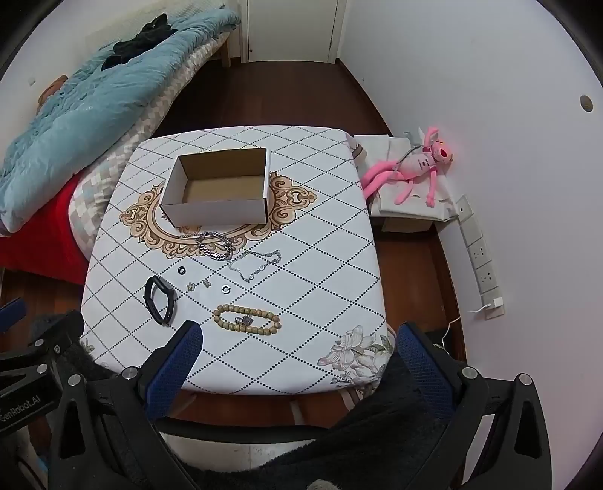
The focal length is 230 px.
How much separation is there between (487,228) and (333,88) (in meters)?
1.538

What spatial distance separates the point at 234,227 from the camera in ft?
1.270

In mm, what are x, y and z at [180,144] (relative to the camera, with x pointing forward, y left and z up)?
(471, 294, 276)

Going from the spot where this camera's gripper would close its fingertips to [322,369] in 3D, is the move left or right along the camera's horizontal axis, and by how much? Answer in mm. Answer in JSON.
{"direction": "right", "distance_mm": 32}

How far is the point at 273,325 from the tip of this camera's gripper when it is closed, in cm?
21.2

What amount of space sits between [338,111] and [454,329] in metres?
1.394

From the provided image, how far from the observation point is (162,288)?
31.7 centimetres

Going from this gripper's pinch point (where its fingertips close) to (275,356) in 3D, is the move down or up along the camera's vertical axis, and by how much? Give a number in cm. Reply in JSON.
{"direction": "down", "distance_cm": 10.7}

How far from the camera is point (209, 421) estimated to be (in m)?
0.577

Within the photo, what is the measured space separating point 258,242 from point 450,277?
0.776 metres

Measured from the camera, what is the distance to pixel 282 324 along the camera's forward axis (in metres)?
0.328

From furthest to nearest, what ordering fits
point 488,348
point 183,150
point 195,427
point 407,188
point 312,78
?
point 312,78 → point 407,188 → point 488,348 → point 183,150 → point 195,427

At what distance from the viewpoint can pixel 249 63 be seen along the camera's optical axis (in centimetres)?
162.5

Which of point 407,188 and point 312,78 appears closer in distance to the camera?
point 407,188

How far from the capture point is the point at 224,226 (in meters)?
0.387

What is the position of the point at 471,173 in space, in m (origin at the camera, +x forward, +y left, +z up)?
(0.598, -0.592, 0.284)

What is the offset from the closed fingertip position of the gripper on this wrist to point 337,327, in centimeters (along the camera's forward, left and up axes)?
(20.3, -5.6, -6.9)

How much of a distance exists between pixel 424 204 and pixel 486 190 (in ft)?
0.833

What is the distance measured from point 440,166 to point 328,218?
0.642 meters

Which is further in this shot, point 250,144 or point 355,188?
point 250,144

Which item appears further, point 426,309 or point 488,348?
point 426,309

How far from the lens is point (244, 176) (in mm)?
432

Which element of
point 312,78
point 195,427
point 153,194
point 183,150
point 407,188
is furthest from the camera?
point 312,78

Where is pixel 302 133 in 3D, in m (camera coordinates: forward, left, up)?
(0.504, -0.008, 0.295)

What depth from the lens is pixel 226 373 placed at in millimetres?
292

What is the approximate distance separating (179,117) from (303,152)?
127.4 centimetres

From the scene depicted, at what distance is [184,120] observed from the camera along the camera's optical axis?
3.838 ft
